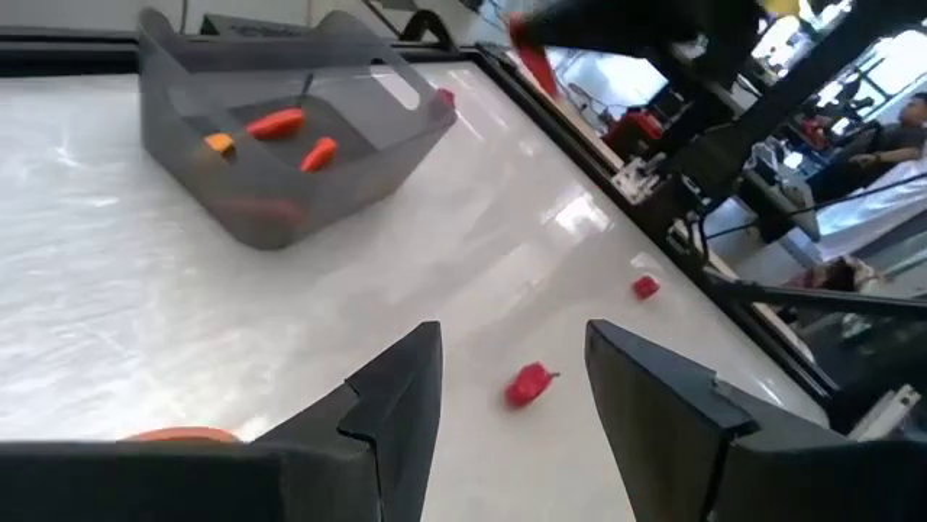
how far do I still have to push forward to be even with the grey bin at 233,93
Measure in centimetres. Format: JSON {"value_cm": 29.3}
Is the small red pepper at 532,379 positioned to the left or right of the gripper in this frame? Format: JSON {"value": "right"}
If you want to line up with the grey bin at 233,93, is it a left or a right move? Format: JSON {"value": "left"}
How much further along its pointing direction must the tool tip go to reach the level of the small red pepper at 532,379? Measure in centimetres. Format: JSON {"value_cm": 19.2}
